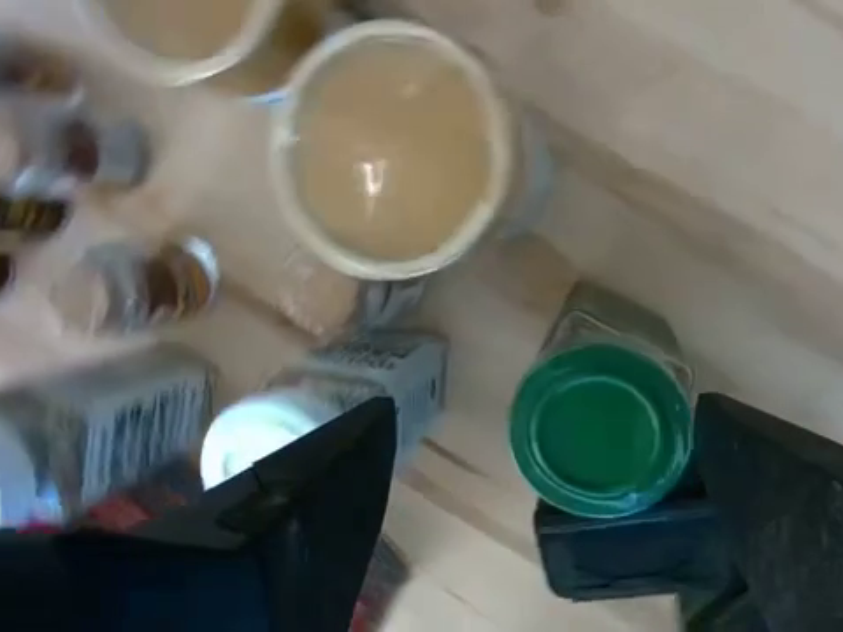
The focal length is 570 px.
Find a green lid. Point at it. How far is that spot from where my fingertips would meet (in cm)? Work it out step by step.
Where the fingertips would meet: at (550, 420), depth ≈ 11.0 cm
Green lid: at (601, 418), depth ≈ 13.6 cm
Forward = object depth - fingertip depth = 13.6 - 11.0 = 2.6 cm
Right of the fingertips ≈ 1.5 cm
Down from the fingertips ≈ 0.4 cm
Straight-line distance = √(forward² + right² + down²) = √(2.6² + 1.5² + 0.4²) = 3.0 cm
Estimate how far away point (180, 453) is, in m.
0.262
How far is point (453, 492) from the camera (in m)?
0.265
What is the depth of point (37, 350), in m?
0.297
